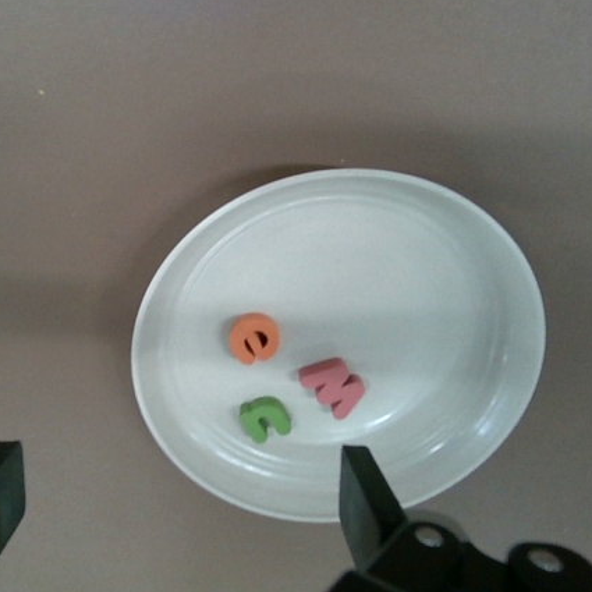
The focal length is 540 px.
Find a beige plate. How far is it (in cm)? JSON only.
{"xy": [470, 272], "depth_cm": 25.6}
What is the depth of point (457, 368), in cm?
28.0
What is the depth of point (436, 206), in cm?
23.8
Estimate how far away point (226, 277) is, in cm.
26.5
